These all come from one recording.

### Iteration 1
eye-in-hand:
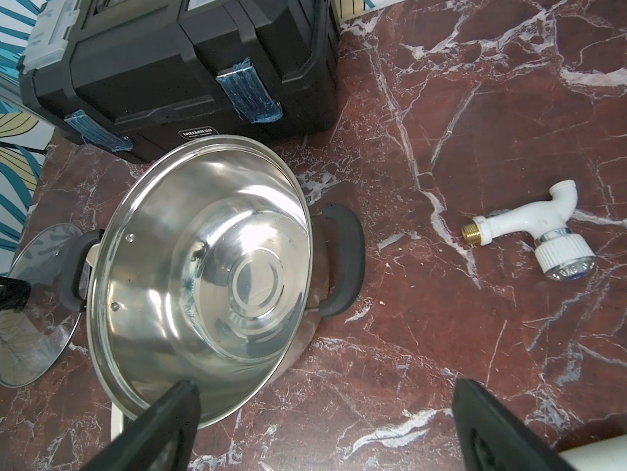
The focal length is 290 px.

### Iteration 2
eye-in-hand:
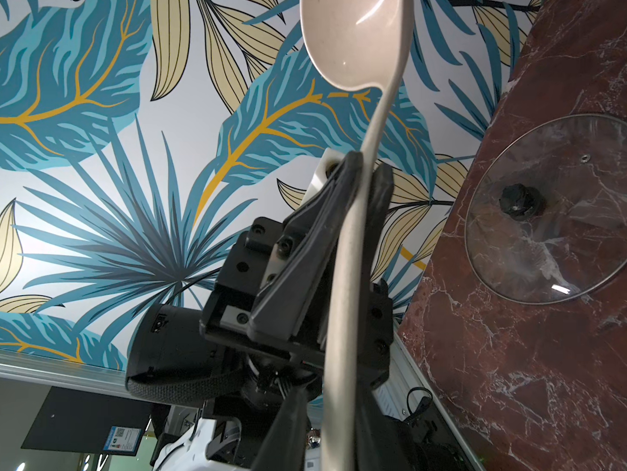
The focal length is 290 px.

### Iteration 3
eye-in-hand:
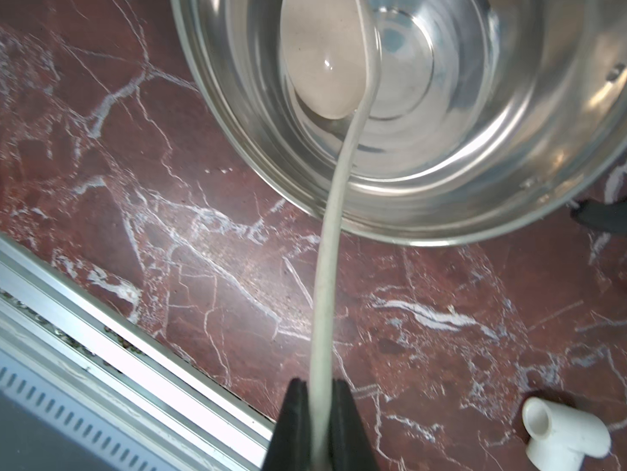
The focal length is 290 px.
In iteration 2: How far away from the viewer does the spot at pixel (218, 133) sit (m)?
0.508 m or so.
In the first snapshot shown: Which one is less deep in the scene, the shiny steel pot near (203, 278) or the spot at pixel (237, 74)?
The spot at pixel (237, 74), by the look of it.
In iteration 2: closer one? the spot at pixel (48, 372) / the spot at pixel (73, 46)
Going with the spot at pixel (73, 46).
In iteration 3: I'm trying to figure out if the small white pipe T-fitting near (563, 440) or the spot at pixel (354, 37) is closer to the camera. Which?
The spot at pixel (354, 37) is closer to the camera.
